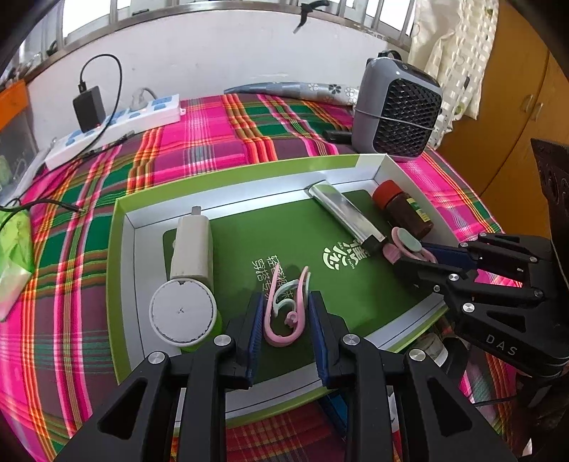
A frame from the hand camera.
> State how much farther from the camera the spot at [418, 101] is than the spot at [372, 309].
1.6 inches.
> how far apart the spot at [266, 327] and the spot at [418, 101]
10.6 inches.
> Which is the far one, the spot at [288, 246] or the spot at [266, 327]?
The spot at [288, 246].
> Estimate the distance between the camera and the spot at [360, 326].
5.0 inches.
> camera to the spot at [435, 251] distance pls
5.3 inches.
